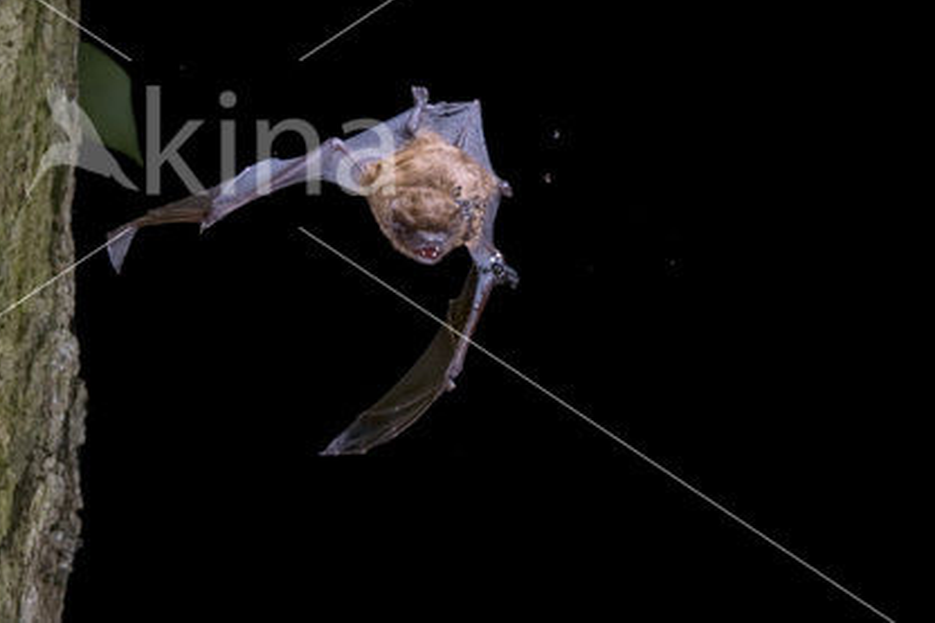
- depth to the bat @ (x=410, y=214): 69cm.
